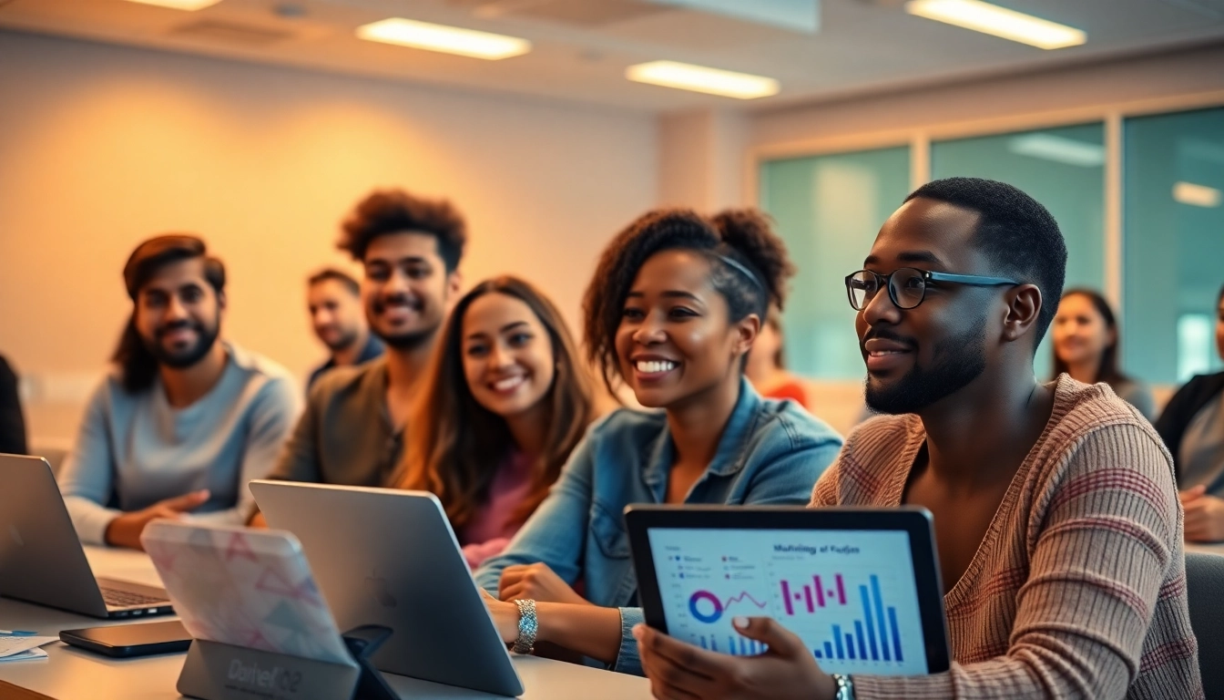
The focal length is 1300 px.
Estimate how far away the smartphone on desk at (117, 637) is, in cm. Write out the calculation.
Edges: (62, 640), (186, 629)
Actual size ≈ 17.4 cm
Apparent size = √((186 - 62)² + (640 - 629)²) = 124 px
Depth = focal length × actual size / apparent size = 1300 × 17.4 / 124 = 182.4 cm
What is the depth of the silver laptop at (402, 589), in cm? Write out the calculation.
Edges: (250, 484), (523, 691)
Actual size ≈ 40.6 cm
Apparent size = √((523 - 250)² + (691 - 484)²) = 343 px
Depth = focal length × actual size / apparent size = 1300 × 40.6 / 343 = 153.9 cm
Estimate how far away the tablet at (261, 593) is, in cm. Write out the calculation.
Edges: (145, 528), (352, 665)
Actual size ≈ 27.6 cm
Apparent size = √((352 - 145)² + (665 - 528)²) = 248 px
Depth = focal length × actual size / apparent size = 1300 × 27.6 / 248 = 144.7 cm
